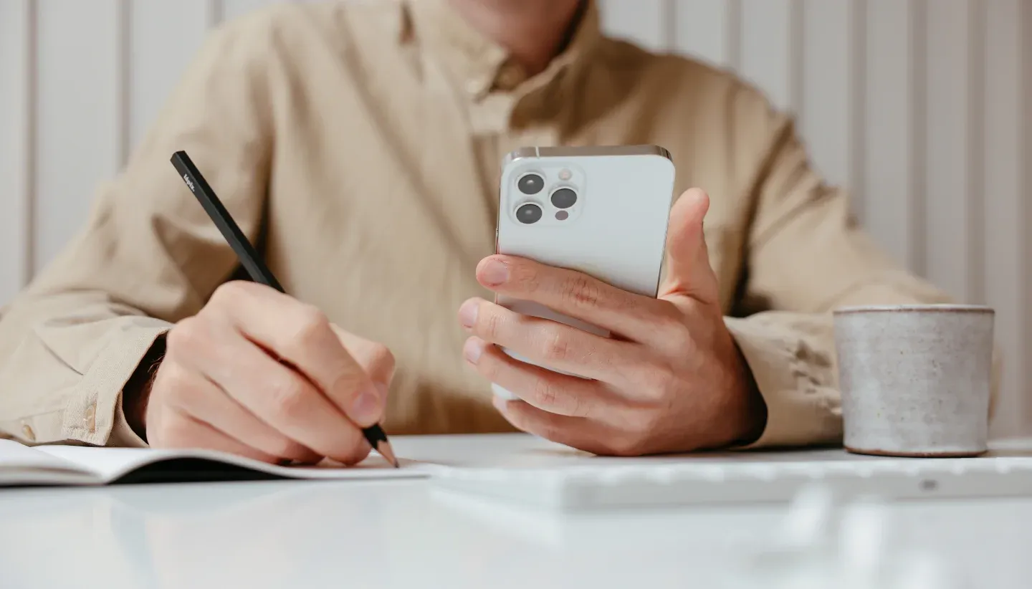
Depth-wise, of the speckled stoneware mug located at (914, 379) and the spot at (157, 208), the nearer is the speckled stoneware mug located at (914, 379).
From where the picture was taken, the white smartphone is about 52.6 centimeters away.
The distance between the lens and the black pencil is 57.1 centimeters.
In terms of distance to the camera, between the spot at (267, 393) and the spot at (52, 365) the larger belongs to the spot at (52, 365).
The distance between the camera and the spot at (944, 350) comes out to 57.8 centimeters.
